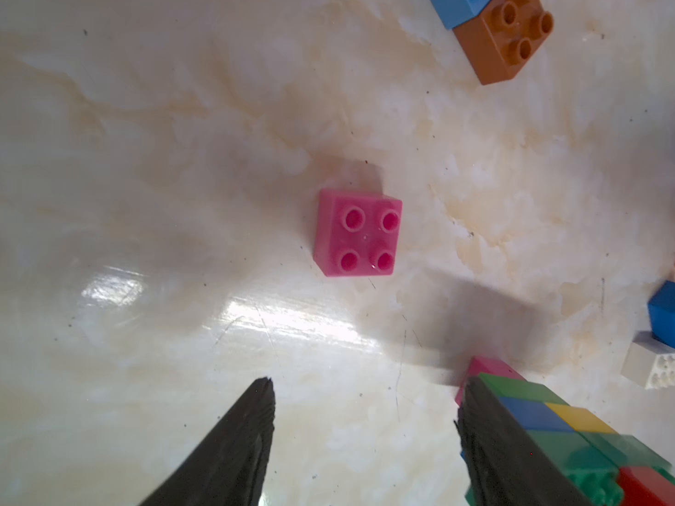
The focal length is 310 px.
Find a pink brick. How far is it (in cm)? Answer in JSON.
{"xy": [358, 232], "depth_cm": 12.3}
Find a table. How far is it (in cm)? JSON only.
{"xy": [110, 149], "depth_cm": 10.2}
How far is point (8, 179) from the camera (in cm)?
9.4
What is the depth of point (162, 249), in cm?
11.5
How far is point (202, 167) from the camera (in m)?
0.114
